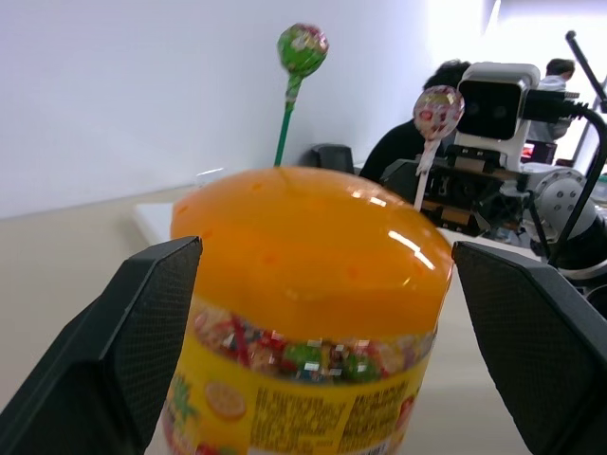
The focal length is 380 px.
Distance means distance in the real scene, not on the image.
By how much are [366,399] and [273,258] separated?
0.066 meters

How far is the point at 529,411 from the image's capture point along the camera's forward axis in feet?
0.227

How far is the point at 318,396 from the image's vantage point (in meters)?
0.136

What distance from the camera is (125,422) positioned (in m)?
0.063

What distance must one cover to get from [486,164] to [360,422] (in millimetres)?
177

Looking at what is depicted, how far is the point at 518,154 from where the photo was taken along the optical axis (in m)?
0.243

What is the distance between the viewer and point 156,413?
0.073 metres

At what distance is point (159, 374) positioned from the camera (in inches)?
2.90

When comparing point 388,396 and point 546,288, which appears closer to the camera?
point 546,288

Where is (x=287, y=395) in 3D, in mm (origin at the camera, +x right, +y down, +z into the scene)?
(-6, 61, 136)

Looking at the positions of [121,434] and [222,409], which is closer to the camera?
[121,434]

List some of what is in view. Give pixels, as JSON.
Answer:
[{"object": "person", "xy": [414, 134]}]

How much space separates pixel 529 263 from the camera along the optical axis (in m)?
0.077

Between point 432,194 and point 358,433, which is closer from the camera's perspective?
point 358,433

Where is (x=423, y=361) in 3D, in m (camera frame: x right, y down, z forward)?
(0.050, 0.056, 0.155)

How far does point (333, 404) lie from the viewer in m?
0.138

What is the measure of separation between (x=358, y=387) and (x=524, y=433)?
74 mm

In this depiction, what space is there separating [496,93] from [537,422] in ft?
0.683
